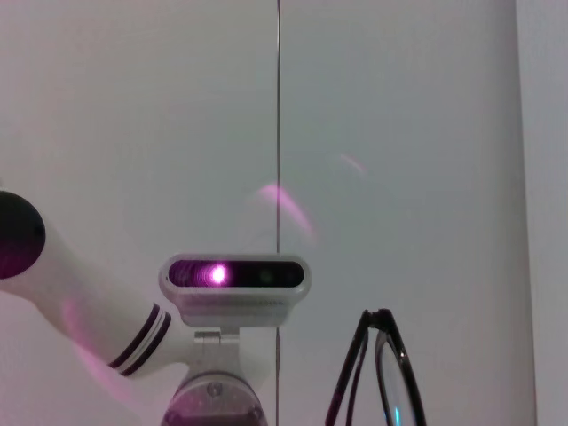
Let me know the depth of pixel (527,381). (in centimeters) Number only.

79.4

What's the camera's distance to pixel (447,352) in centimeters? Number only.

77.4

At what distance from the camera does pixel (427,249) appear in centimeters? Number only.

77.0

